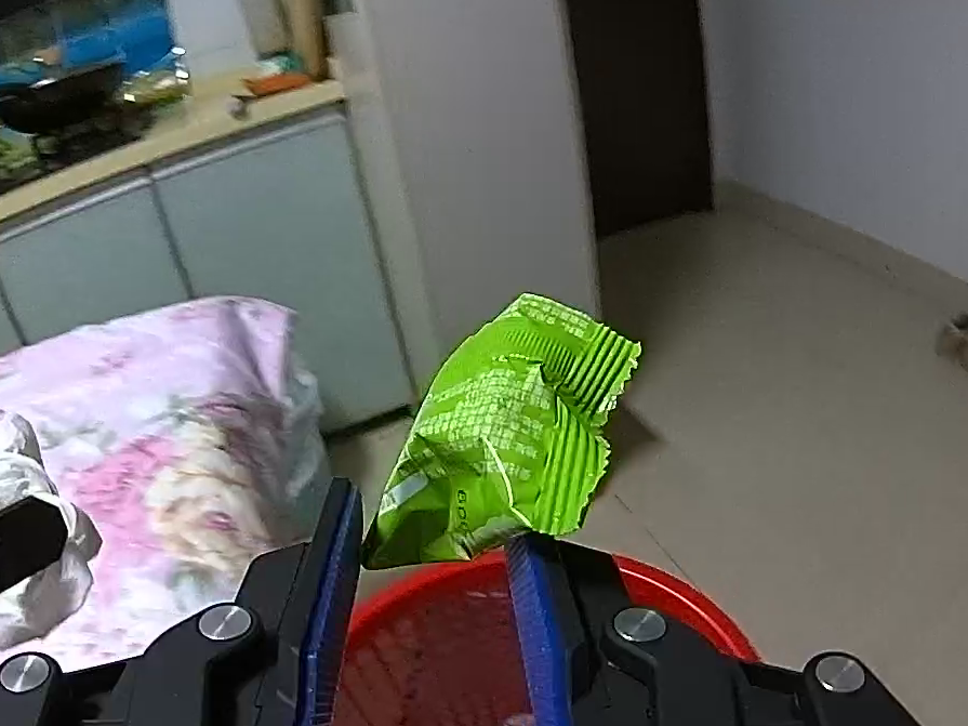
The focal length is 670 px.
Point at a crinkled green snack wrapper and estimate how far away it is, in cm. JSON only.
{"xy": [507, 446], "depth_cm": 11.4}
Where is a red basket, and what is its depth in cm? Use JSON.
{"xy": [429, 665], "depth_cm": 31.0}
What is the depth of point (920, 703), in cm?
65.6
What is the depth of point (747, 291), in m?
1.722
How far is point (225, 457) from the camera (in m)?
0.399
